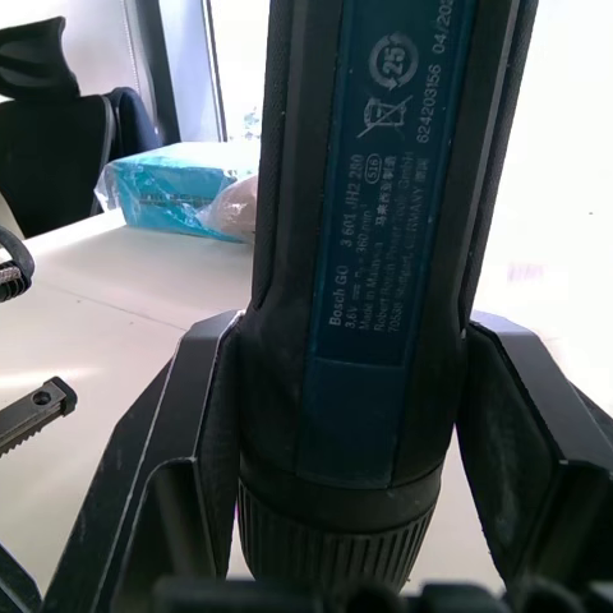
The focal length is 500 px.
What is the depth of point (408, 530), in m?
0.081
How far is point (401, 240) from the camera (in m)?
0.064
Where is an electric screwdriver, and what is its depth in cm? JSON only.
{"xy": [388, 109], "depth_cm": 6.0}
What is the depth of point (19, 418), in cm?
16.9
